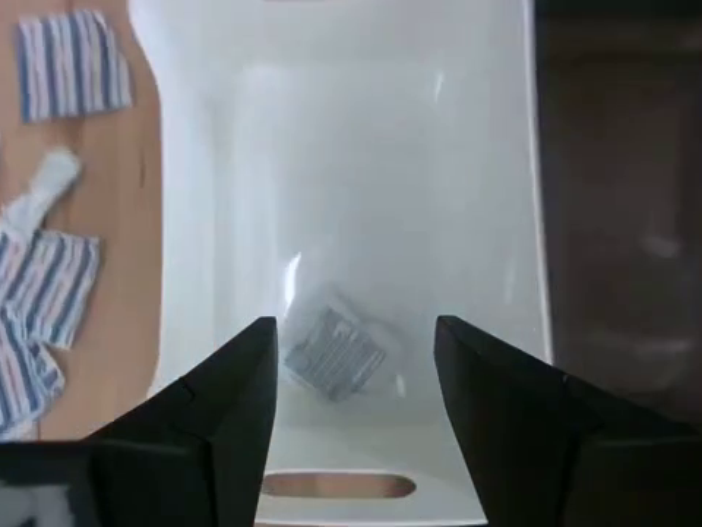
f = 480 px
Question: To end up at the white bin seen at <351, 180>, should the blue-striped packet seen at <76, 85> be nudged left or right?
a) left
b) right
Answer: b) right

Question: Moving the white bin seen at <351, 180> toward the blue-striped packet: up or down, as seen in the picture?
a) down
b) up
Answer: b) up

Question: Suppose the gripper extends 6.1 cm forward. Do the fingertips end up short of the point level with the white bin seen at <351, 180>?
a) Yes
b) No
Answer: a) Yes

